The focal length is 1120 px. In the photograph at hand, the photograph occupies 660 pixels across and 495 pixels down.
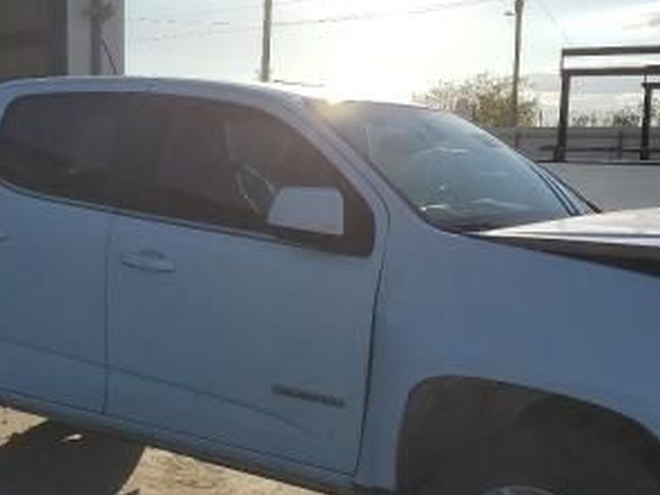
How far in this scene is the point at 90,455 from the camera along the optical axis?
590 centimetres

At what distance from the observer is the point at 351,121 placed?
4233mm

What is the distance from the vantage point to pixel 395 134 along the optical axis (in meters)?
4.36

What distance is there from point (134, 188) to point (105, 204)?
15 centimetres

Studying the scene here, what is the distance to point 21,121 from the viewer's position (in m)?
4.99

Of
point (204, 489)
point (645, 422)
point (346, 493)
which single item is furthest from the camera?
point (204, 489)

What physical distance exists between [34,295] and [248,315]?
3.79 ft

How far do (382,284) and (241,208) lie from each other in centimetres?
70

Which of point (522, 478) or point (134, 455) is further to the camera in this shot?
point (134, 455)

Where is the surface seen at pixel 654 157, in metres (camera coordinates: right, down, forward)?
(3.37, -0.92, 11.87)

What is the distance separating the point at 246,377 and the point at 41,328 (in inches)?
43.9

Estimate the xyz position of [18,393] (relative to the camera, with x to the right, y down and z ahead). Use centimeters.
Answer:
(-135, 63, 481)

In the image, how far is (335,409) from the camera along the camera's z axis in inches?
151

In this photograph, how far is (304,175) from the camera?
13.4ft

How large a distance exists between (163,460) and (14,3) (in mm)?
12668

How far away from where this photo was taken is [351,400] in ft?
12.4

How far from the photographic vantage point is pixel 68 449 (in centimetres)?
598

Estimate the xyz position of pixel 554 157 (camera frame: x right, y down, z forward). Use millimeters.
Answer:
(1948, -775, 9927)

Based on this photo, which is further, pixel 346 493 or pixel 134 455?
pixel 134 455

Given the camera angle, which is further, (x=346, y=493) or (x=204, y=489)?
(x=204, y=489)

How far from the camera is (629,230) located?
3643 millimetres

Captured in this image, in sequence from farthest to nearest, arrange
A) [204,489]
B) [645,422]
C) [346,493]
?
[204,489]
[346,493]
[645,422]

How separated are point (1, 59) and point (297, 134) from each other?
14315 mm
